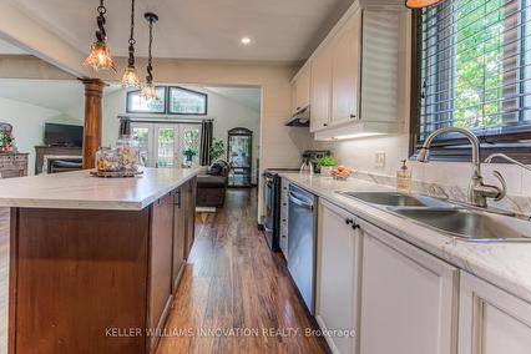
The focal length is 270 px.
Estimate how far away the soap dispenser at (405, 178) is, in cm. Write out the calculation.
Edges: (404, 159), (404, 192)
True size ≈ 21.0 cm
Size in pixels = 192 - 159 = 33 px
Depth = focal length × true size / size in pixels = 270 × 21.0 / 33 = 171.8 cm
